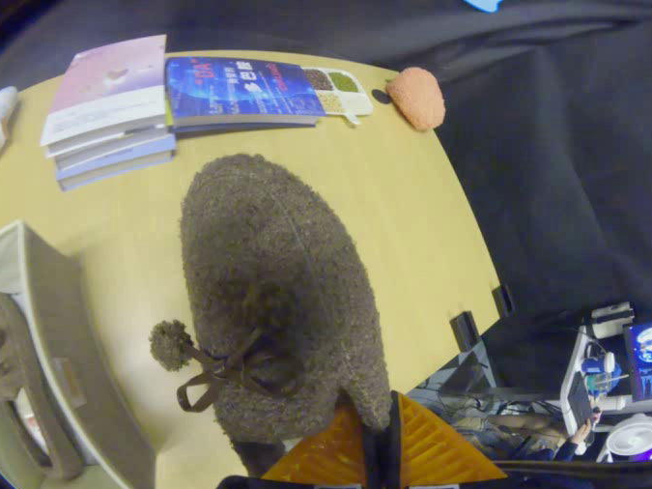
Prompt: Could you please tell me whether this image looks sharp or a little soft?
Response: The image looks a little soft, with some blur in places.

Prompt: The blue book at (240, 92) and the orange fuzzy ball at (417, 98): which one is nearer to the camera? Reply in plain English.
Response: Measured from the camera, the closer of the blue book at (240, 92) and the orange fuzzy ball at (417, 98) is the blue book.

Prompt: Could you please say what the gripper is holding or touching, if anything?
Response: The gripper appears to be holding the edge of a fuzzy, greyish-brown item with a bow and a pompom.

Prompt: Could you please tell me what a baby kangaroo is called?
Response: A joey.

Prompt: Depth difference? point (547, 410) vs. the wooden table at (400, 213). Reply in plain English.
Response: Behind the wooden table at (400, 213), at a greater camera distance, sits point (547, 410), by 15.0 in.

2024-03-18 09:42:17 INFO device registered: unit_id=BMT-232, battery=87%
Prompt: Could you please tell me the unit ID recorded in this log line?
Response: The unit ID recorded is BMT-232.

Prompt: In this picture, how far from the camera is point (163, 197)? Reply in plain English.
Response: The depth of point (163, 197) is 14.7 in.

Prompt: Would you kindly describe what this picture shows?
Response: A gripper with orange fingers is at a light wooden table that has a fuzzy brown item with a bow, some books, a small divided tray, an orange fuzzy object and a grey fabric bin on it, with black cloth behind.

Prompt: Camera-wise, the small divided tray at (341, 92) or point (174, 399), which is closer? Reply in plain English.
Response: Measured from the camera, the closer of the small divided tray at (341, 92) and point (174, 399) is point (174, 399).

